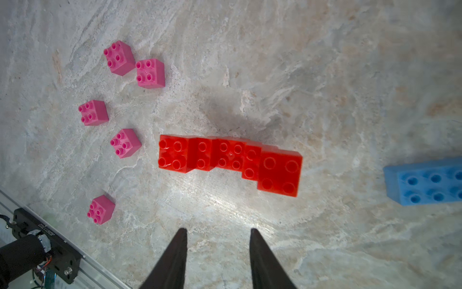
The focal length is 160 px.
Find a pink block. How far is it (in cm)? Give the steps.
Position in the image: (119, 55)
Edges: (107, 65), (131, 52)
Span in the image = sqrt((131 - 107)^2 + (65 - 52)^2) = 27 px
Real span ≈ 3.8 cm
Distance = focal length * real span / span in the image = 160 * 3.8 / 27 = 22.5 cm
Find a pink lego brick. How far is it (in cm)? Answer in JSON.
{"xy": [125, 142], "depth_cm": 23.9}
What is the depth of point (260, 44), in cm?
19.6
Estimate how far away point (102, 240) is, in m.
0.305
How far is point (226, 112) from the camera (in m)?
0.216
